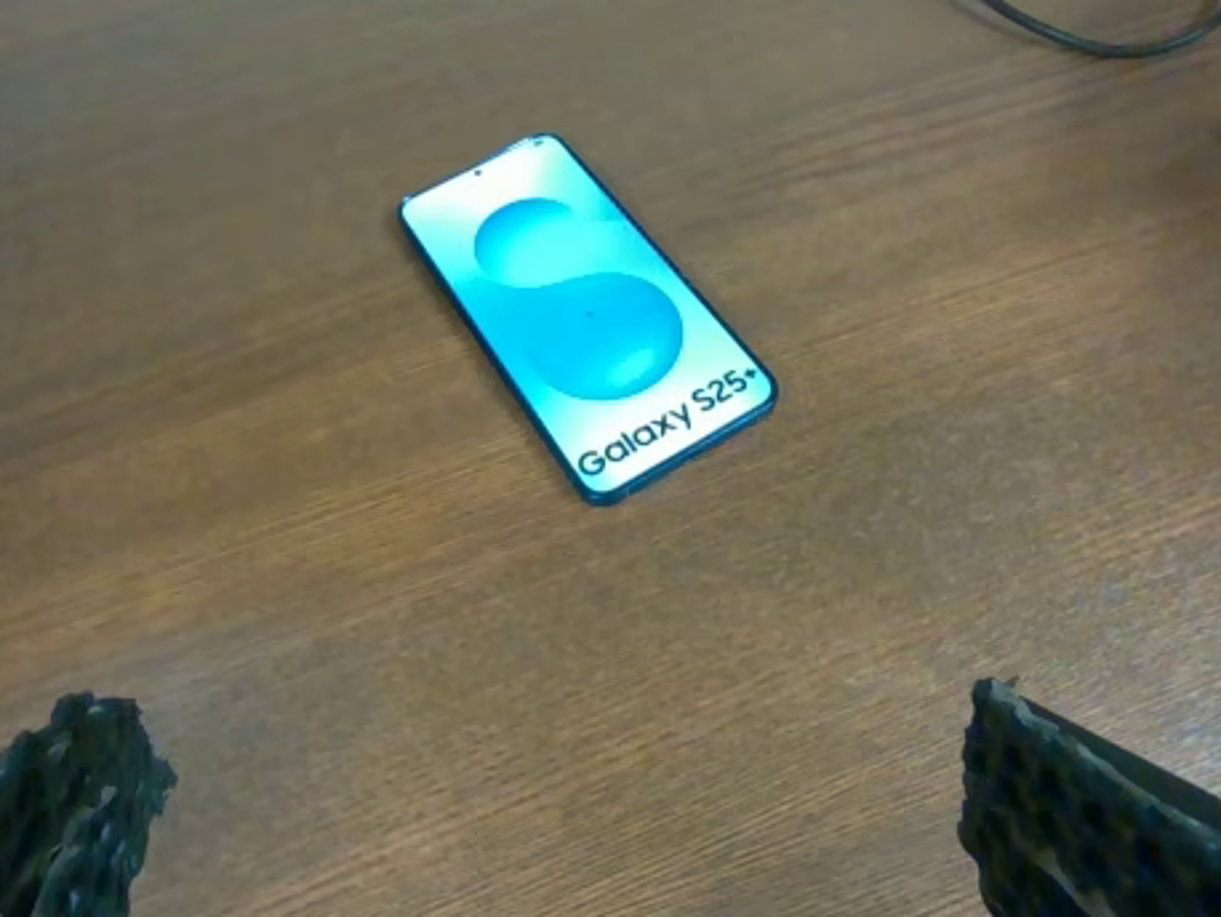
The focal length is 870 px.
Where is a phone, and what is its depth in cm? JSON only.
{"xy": [635, 379], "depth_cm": 29.1}
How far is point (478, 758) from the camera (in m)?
0.24
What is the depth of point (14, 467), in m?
0.30
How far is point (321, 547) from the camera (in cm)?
27.8
